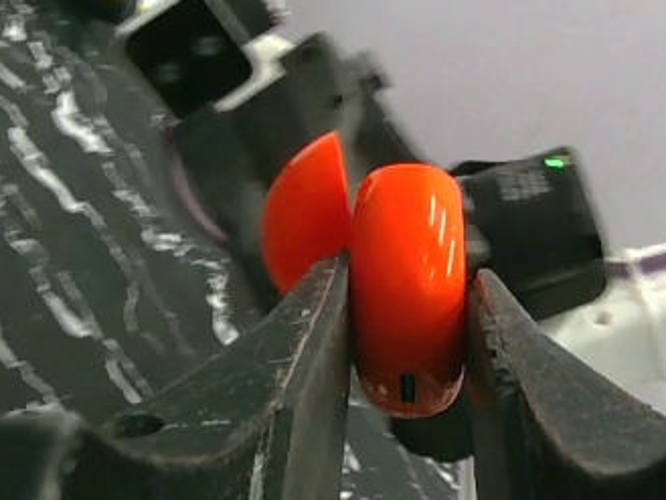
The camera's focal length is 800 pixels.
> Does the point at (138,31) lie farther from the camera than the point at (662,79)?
No.
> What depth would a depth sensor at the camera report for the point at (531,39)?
673 mm.
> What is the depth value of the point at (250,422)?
78 mm.
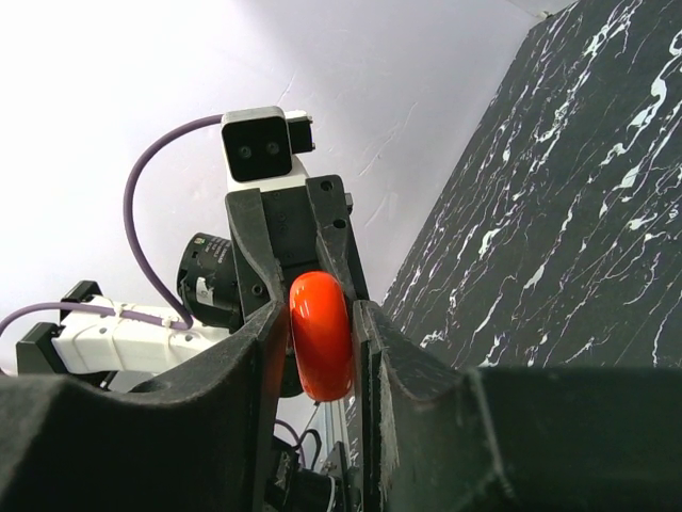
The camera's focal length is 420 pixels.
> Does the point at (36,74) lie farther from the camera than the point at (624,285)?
Yes.
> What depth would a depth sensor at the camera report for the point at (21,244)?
749 mm.
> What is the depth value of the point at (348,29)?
705 mm.
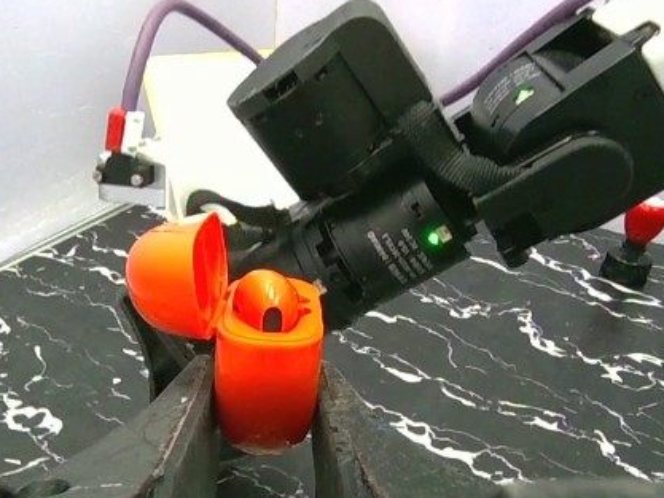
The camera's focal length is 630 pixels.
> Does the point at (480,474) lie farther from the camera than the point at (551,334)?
No.
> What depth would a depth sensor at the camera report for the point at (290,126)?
246 mm.
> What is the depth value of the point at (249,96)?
242 mm.
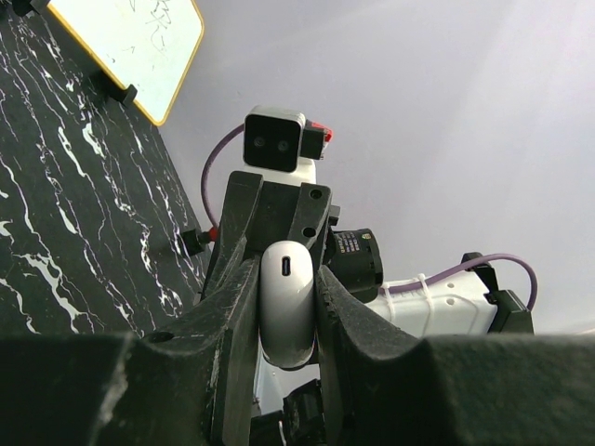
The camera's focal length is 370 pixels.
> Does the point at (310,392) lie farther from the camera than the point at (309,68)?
No.
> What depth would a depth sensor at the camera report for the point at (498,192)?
717 mm.
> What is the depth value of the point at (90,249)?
341 mm.
